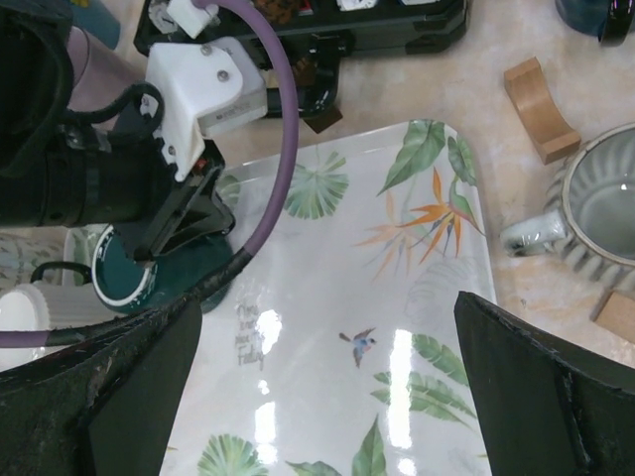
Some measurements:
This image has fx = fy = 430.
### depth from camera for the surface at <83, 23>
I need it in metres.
0.501 metres.

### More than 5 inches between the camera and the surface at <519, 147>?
Yes.

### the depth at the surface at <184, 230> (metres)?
0.323 metres.

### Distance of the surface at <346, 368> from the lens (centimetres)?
34.7 centimetres.

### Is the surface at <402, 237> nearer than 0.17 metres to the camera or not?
No.

